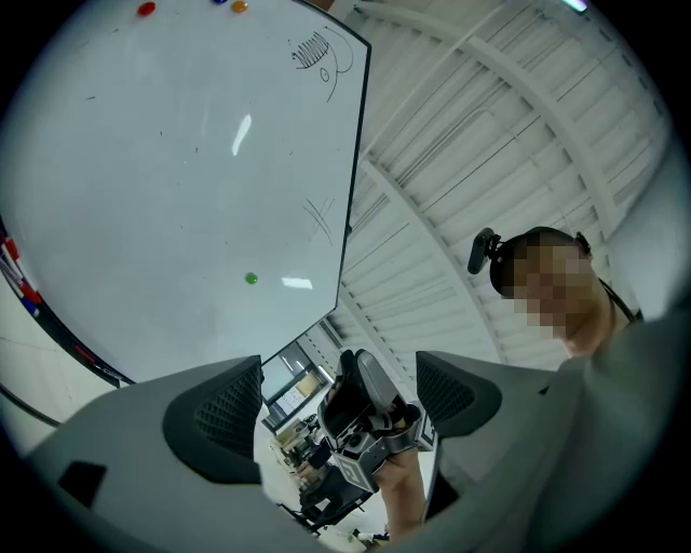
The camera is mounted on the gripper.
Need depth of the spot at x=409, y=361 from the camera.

About 260.5 cm.

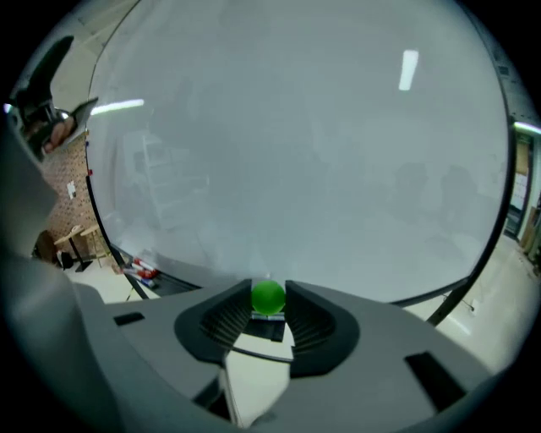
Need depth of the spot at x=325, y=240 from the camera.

About 26.2 cm.

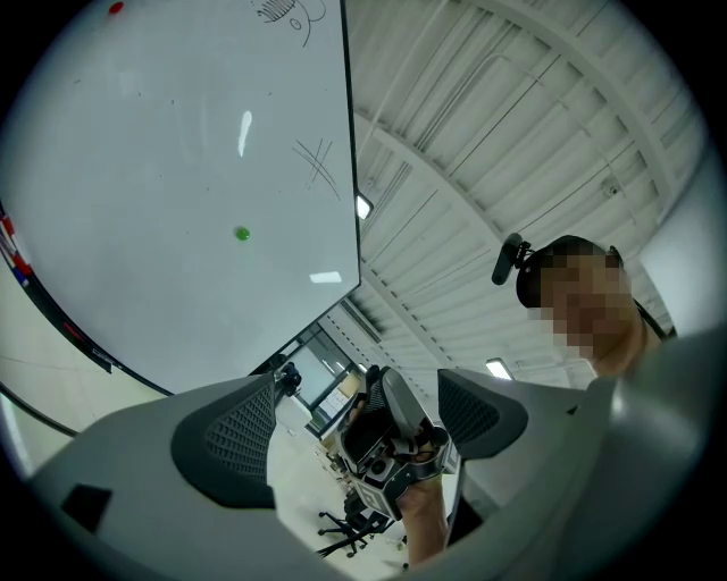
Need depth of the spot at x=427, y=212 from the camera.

About 163.1 cm.

